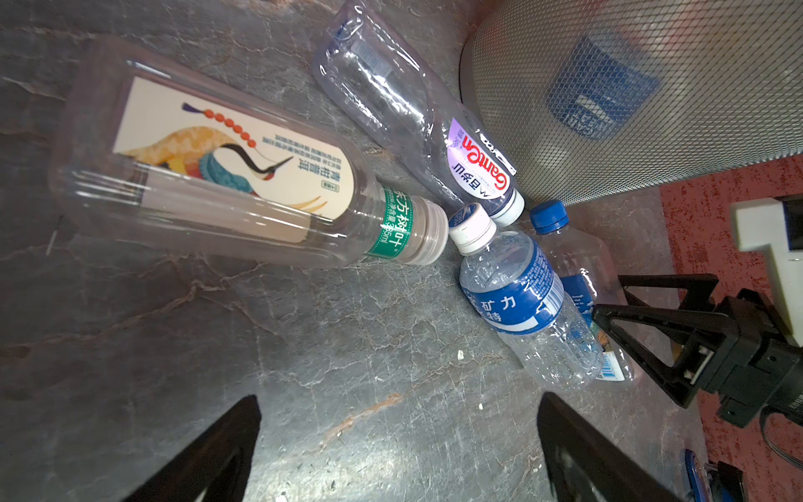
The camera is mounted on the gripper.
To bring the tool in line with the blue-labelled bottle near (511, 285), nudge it right.
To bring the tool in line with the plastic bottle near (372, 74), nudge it left.
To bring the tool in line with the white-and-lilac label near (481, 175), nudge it right.
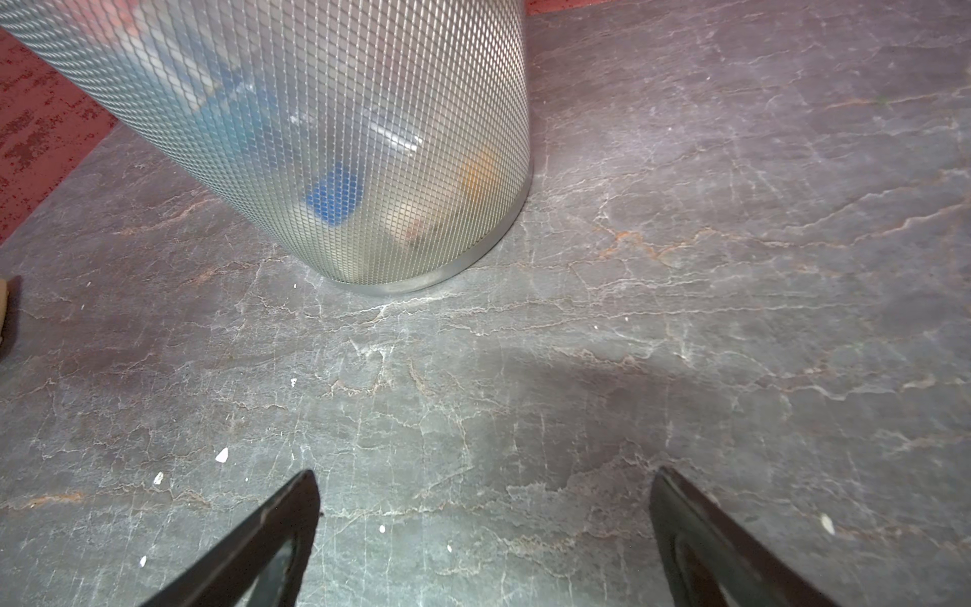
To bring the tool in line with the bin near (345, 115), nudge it left.
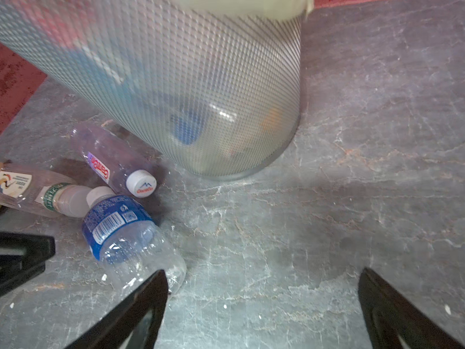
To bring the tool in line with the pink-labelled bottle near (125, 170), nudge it left.
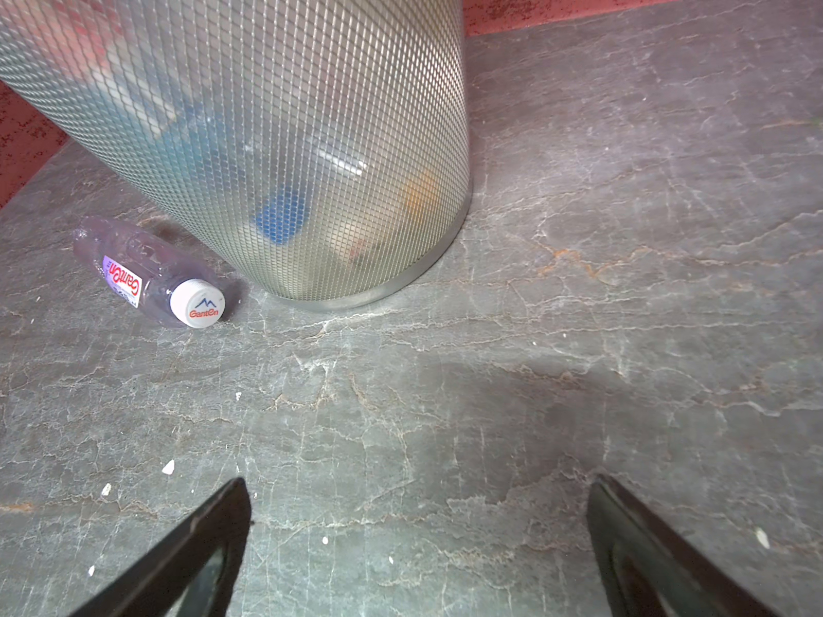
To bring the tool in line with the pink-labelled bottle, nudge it left.
